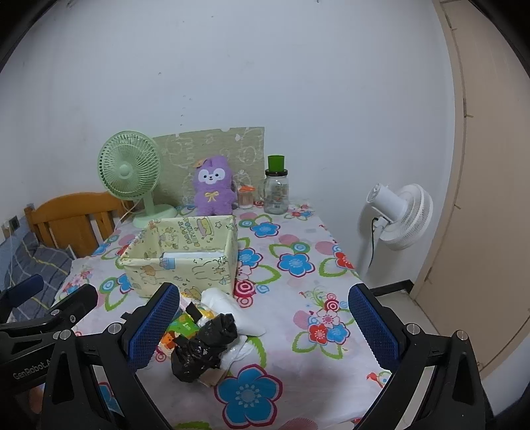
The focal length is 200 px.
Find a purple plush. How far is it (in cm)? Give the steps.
Location: (212, 179)
Edge pixels: (194, 186), (231, 184)
Apparent size = √((231 − 194)² + (186 − 184)²) = 37 px
Actual size ≈ 12.7 cm
Depth = focal length × actual size / apparent size = 200 × 12.7 / 37 = 68.6 cm
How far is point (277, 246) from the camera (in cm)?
50.2
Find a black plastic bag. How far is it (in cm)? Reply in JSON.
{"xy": [195, 354], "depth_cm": 20.5}
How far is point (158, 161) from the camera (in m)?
0.516
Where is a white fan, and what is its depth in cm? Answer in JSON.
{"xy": [405, 211], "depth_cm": 64.9}
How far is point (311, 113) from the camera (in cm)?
67.0
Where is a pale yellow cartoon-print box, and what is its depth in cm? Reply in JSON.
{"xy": [186, 235], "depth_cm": 44.1}
